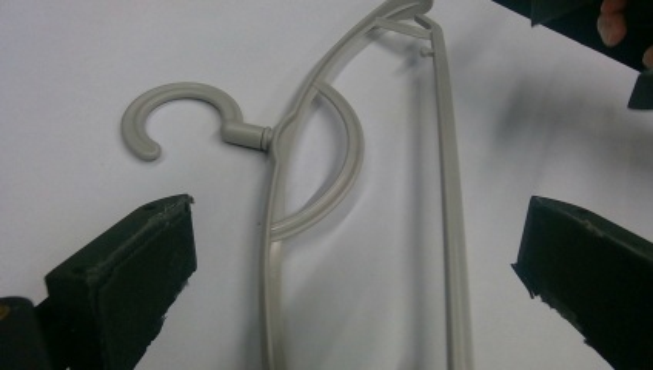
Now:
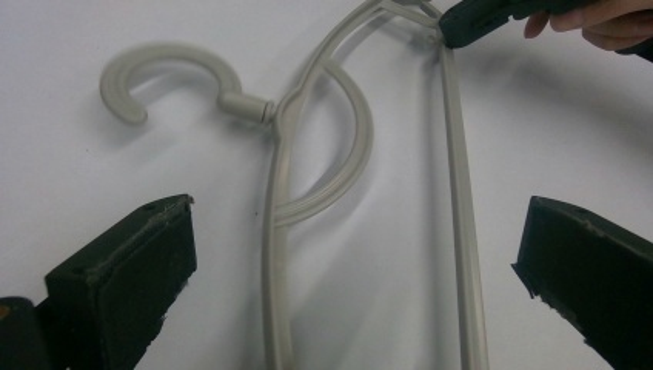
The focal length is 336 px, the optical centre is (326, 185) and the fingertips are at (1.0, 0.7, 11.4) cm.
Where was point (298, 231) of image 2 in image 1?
[292, 244]
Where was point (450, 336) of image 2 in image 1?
[434, 336]
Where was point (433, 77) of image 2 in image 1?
[426, 89]
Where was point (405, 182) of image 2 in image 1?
[395, 193]
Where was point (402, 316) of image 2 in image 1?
[387, 317]
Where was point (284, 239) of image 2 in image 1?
[279, 251]
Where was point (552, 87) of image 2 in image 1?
[546, 99]
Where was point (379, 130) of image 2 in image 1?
[371, 144]
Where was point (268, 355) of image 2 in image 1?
[263, 354]
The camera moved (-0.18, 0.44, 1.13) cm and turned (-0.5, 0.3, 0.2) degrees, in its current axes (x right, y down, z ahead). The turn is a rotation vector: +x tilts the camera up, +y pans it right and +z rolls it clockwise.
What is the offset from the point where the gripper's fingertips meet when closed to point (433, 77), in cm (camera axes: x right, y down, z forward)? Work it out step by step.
In image 1: (426, 89)
Lens distortion: small, but the parallax is too slight for a reliable depth
Estimated depth ≈ 25.8 cm
Right of the camera = (x − centre x) × depth ÷ focal length = (433 − 326) × 25.8 ÷ 336 = 8.2 cm
Down from the camera = (y − centre y) × depth ÷ focal length = (77 − 185) × 25.8 ÷ 336 = -8.3 cm
Offset = (right, down, depth) − fingertips = (8.2, -8.3, 25.8) − (1.0, 0.7, 11.4) = (7.2, -9.0, 14.4) cm
Between the fingers? no
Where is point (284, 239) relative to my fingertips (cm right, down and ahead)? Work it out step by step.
In image 1: (279, 251)
Lens distortion: small
With the camera's turn undone = (279, 251) rotated by (0.5, -0.3, -0.2) degrees = (278, 248)
Disparity in y = 248 − 239 = 9 px, too small to triangulate
Estimated depth ≈ 15.9 cm
Right of the camera = (x − centre x) × depth ÷ focal length = (284 − 326) × 15.9 ÷ 336 = -2.0 cm
Down from the camera = (y − centre y) × depth ÷ focal length = (239 − 185) × 15.9 ÷ 336 = 2.6 cm
Offset = (right, down, depth) − fingertips = (-2.0, 2.6, 15.9) − (1.0, 0.7, 11.4) = (-3.0, 1.9, 4.5) cm
Between the fingers? no
